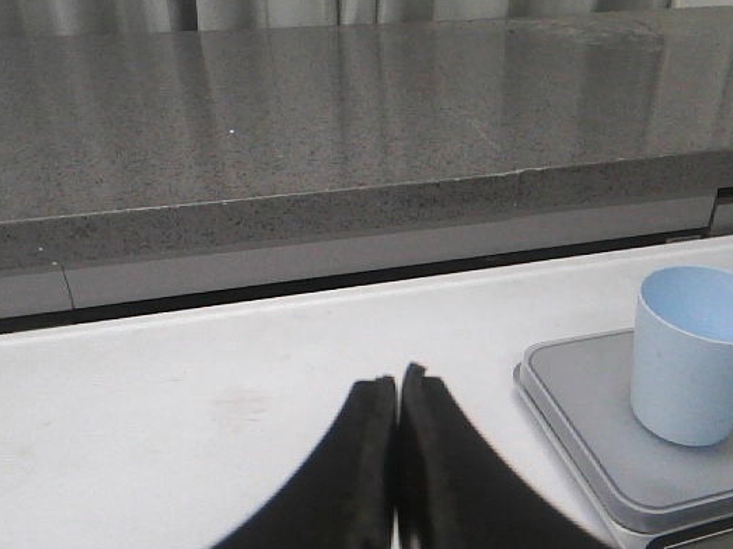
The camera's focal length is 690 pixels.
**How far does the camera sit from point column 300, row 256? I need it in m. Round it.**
I'd estimate 0.58 meters.

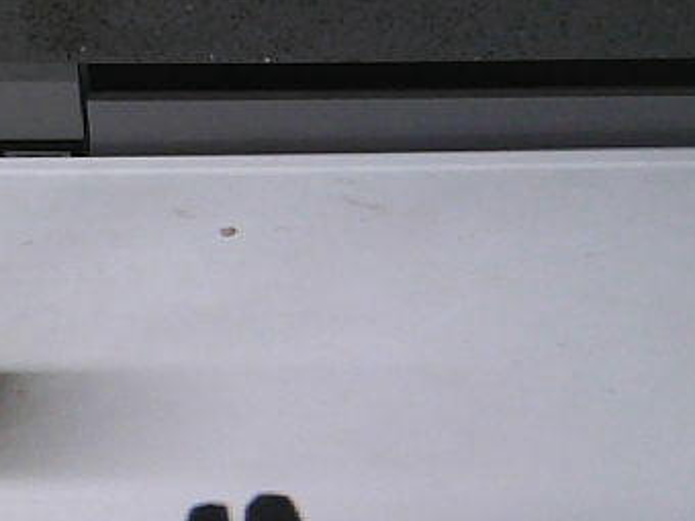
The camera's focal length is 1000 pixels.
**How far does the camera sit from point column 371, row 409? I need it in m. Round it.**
I'd estimate 0.39 meters.

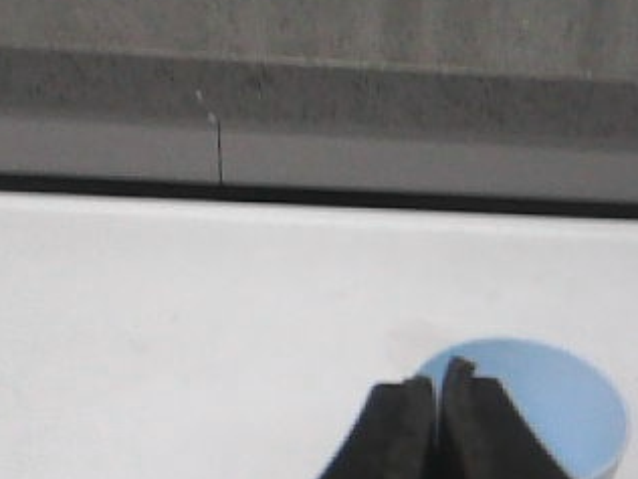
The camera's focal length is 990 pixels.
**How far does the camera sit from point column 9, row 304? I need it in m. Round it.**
I'd estimate 0.51 meters.

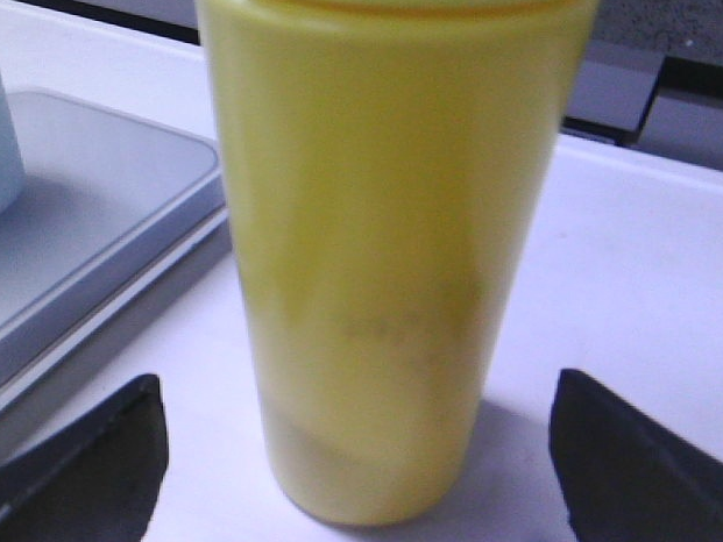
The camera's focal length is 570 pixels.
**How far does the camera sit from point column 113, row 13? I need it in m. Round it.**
I'd estimate 0.47 meters.

